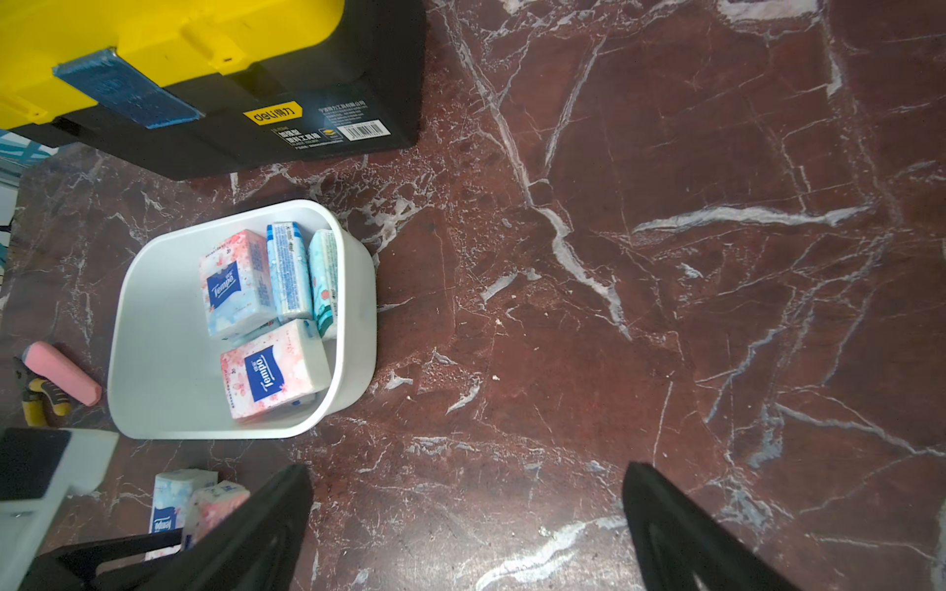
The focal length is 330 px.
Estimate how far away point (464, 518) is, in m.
0.246
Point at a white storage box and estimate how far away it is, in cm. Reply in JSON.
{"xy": [165, 380], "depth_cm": 32.6}
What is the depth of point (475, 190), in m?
0.288
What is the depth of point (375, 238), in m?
0.311
